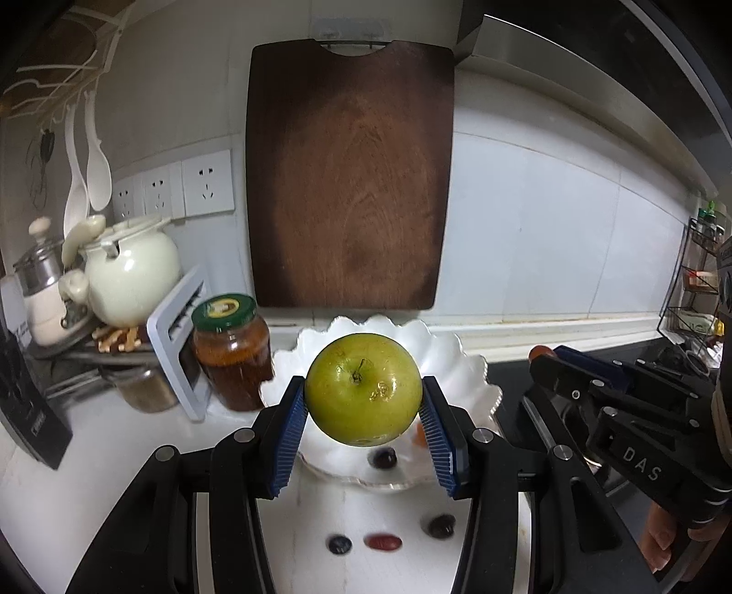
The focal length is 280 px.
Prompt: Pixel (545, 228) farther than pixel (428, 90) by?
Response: approximately 12.6 centimetres

